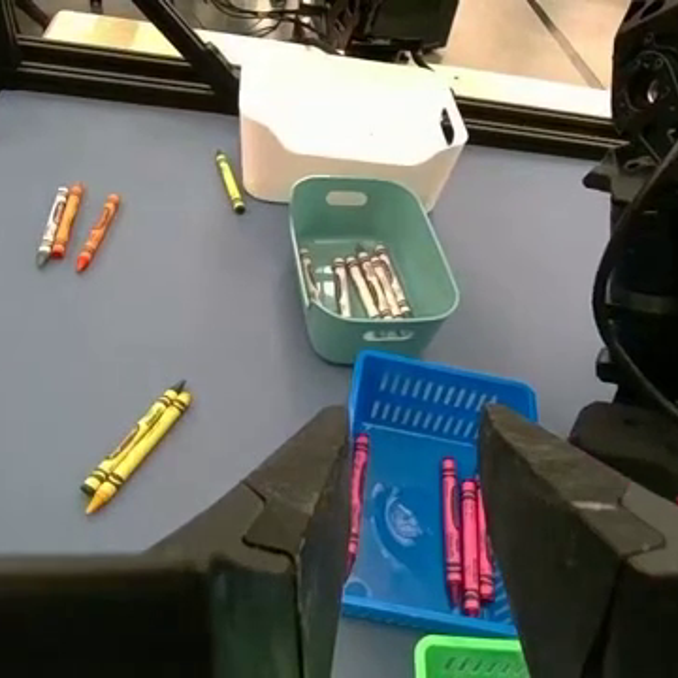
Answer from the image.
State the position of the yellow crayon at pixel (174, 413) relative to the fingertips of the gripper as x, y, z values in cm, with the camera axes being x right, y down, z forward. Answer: (-12.2, 2.9, 26.7)
